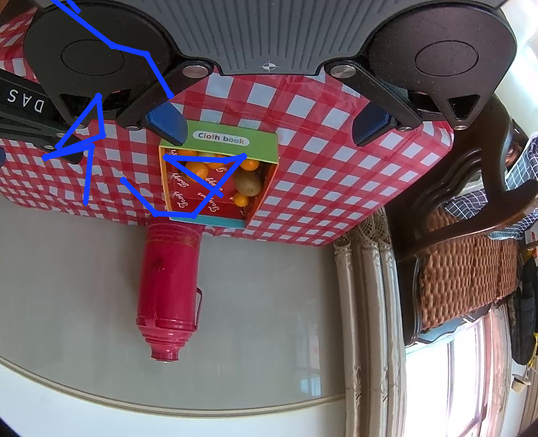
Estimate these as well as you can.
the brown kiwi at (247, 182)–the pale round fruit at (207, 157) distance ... 8cm
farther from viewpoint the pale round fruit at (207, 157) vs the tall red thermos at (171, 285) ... the tall red thermos
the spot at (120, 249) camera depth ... 64cm
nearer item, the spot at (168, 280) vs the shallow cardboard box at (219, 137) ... the shallow cardboard box at (219, 137)
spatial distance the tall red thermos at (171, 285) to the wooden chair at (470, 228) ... 79cm
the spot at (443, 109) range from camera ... 7cm
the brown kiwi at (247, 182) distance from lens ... 40cm
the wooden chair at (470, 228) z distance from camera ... 53cm
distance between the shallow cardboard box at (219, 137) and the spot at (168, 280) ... 35cm
